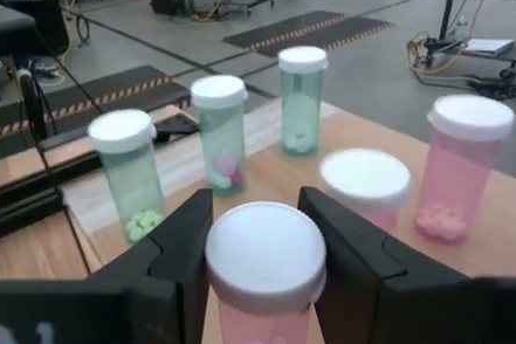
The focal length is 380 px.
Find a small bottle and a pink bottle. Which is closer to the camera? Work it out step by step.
Small bottle: at (219, 91), depth ~ 18.2 cm
Pink bottle: at (472, 119), depth ~ 14.0 cm
Comparison: 14.0 < 18.2
Closer: pink bottle
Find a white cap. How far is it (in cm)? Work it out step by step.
Position in the image: (266, 253)
Edges: (206, 258), (324, 258)
Size in the image = 324 - 206 = 118 px
Real size ~ 2.4 cm
Distance = focal length * real size / size in the image = 380 * 2.4 / 118 = 7.7 cm
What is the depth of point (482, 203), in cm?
18.7
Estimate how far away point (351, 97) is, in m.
2.379
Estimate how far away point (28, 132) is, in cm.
235.5
